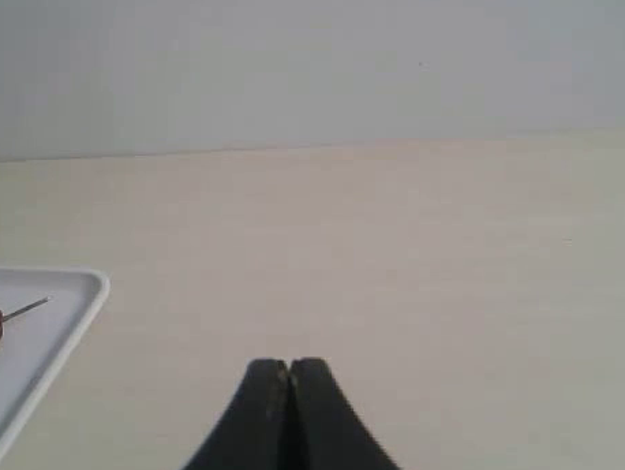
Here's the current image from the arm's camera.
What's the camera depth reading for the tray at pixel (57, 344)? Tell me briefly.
About 433 mm.
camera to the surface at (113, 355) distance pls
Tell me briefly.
Around 421 mm.
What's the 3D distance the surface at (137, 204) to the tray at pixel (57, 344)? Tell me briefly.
About 190 mm, straight-line.
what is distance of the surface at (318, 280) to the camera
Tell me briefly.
Depth: 478 mm.
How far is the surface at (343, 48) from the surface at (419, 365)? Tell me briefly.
324 mm
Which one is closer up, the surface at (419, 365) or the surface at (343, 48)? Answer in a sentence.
The surface at (419, 365) is in front.
